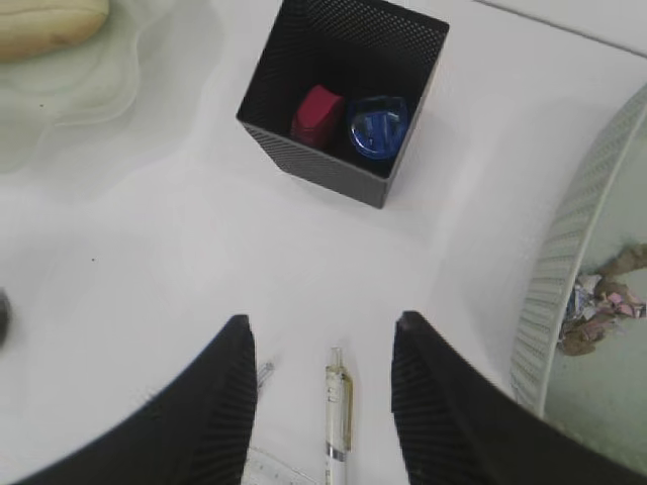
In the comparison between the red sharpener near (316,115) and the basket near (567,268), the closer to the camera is the basket.
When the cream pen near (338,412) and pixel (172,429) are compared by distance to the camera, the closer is pixel (172,429).
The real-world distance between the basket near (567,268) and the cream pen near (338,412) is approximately 15.7 cm.
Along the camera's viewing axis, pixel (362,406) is 30.5 cm out.
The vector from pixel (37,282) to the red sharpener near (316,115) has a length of 21.6 cm.
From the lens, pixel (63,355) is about 32.4 cm away.
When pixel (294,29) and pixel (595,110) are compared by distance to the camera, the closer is pixel (294,29).
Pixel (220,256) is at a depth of 32.0 cm.
